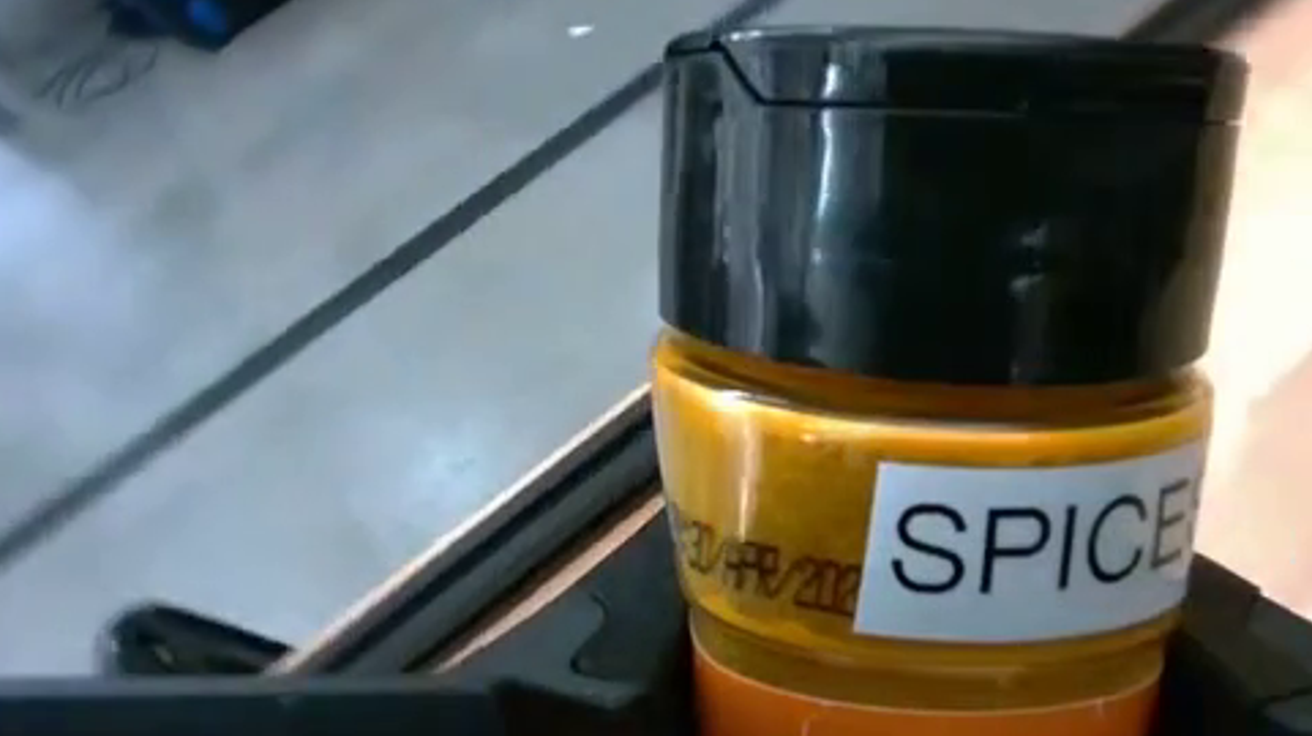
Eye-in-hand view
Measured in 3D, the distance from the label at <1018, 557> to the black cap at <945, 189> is 1 inch.
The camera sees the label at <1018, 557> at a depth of 2 inches.
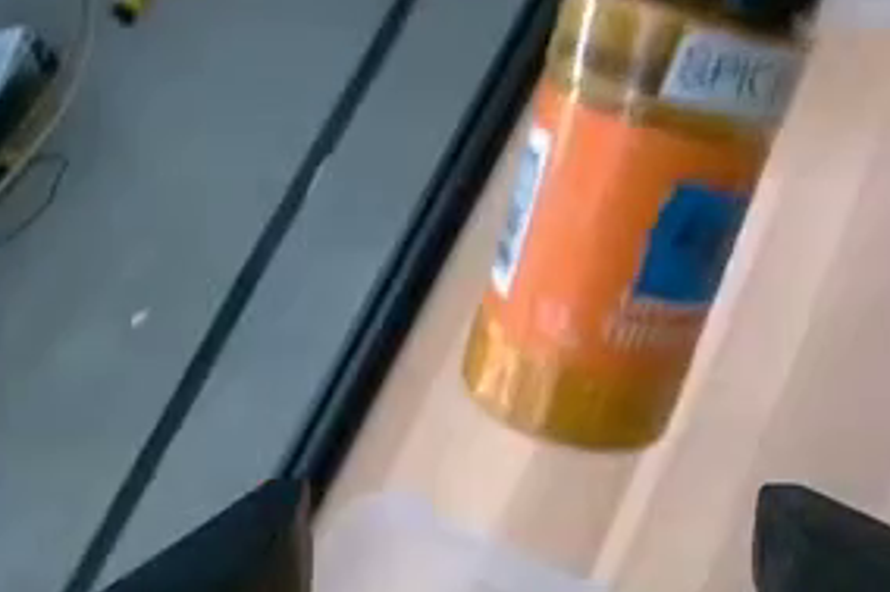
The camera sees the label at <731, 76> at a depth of 7 inches.
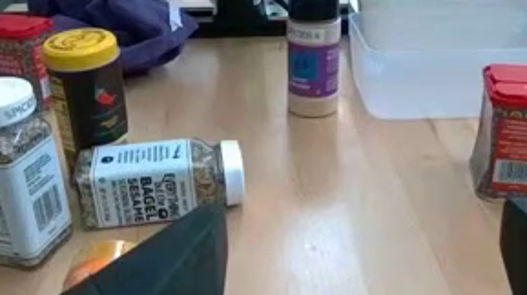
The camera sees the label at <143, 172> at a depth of 15 inches.
